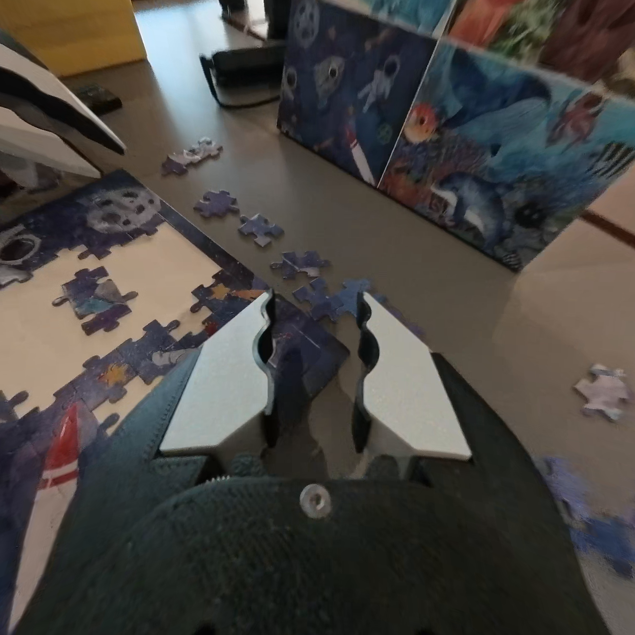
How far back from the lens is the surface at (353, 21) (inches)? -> It's roughly 8.7 inches from the lens.
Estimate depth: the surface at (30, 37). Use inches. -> Looks like 12.4 inches.
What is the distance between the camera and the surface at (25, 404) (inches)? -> Maybe 6.5 inches.
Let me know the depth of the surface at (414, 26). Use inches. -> About 7.8 inches.
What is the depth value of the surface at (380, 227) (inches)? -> About 9.8 inches from the camera.
